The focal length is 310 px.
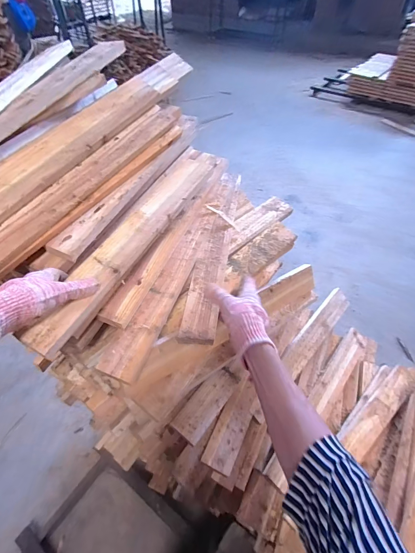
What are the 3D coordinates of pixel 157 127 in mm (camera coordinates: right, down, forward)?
(-105, -308, 648)

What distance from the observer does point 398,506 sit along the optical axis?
66.5 centimetres

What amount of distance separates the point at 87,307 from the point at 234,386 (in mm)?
375

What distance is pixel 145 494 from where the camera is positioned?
4.719ft

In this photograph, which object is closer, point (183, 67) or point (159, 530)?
point (183, 67)

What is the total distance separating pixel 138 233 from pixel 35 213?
0.165 metres

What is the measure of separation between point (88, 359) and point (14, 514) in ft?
5.189

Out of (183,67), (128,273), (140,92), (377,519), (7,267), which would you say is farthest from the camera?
(183,67)

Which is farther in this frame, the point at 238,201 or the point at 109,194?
the point at 238,201

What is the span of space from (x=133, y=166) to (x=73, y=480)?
167.7cm

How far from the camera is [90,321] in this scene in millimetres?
489

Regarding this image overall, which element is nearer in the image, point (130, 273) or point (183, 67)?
point (130, 273)

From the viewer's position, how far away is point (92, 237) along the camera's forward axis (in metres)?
0.537

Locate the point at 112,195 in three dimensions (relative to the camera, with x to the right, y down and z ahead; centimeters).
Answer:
(-17.8, -15.2, 57.9)

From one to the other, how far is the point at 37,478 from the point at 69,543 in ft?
1.177

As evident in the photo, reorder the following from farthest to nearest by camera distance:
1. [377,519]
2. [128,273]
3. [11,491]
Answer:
[11,491] → [128,273] → [377,519]

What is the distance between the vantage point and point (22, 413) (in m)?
1.742

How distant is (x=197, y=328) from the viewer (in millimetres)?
533

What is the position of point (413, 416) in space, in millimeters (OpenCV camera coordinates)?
(507, 346, 777)

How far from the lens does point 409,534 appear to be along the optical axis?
613 mm

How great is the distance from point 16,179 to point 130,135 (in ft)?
0.778

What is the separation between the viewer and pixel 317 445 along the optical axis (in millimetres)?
316

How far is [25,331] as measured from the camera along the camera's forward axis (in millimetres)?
411
